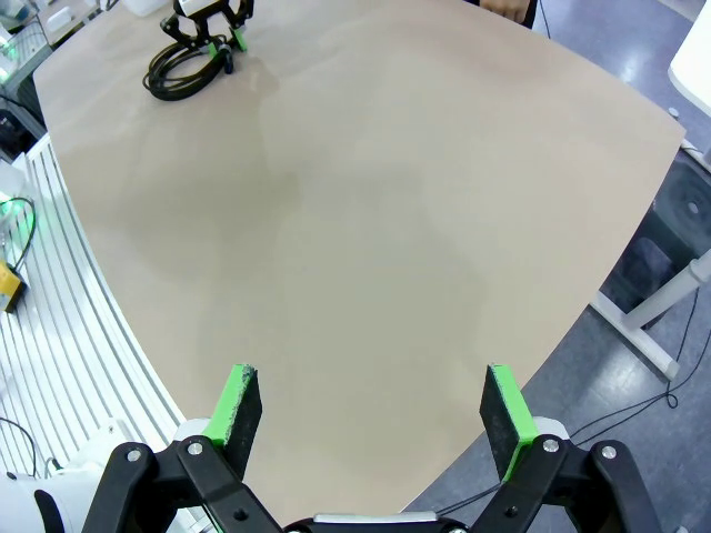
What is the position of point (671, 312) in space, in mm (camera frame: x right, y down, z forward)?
(1068, 129, 1062)

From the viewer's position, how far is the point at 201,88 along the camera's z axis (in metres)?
0.469

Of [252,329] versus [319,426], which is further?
[252,329]

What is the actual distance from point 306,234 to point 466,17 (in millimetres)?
386

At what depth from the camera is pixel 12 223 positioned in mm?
663

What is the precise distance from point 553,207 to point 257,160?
0.969 feet

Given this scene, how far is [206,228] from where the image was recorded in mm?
374

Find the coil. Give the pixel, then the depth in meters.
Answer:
(190, 63), 0.505 meters

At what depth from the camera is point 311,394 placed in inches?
11.66

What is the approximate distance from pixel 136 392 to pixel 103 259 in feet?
0.649

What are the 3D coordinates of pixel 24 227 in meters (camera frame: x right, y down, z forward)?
(-0.721, -0.104, 0.652)

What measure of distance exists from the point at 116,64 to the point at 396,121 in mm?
558

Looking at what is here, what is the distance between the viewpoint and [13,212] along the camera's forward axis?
2.194 feet

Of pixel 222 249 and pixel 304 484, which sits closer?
pixel 304 484

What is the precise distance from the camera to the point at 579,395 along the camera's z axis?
1033mm

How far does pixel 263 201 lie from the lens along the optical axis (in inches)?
14.77

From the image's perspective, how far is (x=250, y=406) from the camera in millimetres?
119

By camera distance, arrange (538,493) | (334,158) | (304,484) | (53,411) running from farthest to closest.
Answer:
1. (53,411)
2. (334,158)
3. (304,484)
4. (538,493)
